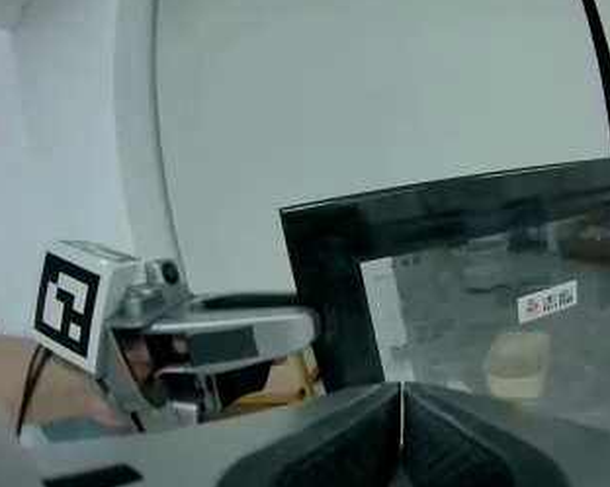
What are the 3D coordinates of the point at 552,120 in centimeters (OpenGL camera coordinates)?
(79.7, 43.1, -70.9)

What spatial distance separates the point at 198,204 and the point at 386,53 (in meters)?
0.897

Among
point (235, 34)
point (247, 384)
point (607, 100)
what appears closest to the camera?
point (247, 384)

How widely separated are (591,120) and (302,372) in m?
1.212

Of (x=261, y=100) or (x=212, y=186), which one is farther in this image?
(x=212, y=186)

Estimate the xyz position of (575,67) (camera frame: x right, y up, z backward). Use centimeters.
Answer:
(88.3, 63.8, -63.8)

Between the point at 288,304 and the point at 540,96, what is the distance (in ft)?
3.488

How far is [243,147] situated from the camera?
3.628 ft

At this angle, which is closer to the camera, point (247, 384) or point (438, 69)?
point (247, 384)

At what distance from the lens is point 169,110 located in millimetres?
1207

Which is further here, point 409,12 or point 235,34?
point 235,34

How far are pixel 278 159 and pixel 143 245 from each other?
0.610m

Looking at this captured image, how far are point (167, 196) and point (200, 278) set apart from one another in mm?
366

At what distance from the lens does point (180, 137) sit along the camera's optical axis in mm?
1200

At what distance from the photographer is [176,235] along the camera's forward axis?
127.3cm

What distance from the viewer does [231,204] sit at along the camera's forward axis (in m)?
1.158

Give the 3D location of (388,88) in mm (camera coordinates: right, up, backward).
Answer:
(252, 521, -893)

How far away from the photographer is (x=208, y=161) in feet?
3.830

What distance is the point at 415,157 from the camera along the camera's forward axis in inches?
35.39

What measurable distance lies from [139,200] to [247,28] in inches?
30.18

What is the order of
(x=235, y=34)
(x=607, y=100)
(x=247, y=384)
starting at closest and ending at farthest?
(x=247, y=384), (x=607, y=100), (x=235, y=34)

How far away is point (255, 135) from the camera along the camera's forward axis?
108.3 centimetres

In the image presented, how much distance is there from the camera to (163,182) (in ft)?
4.117
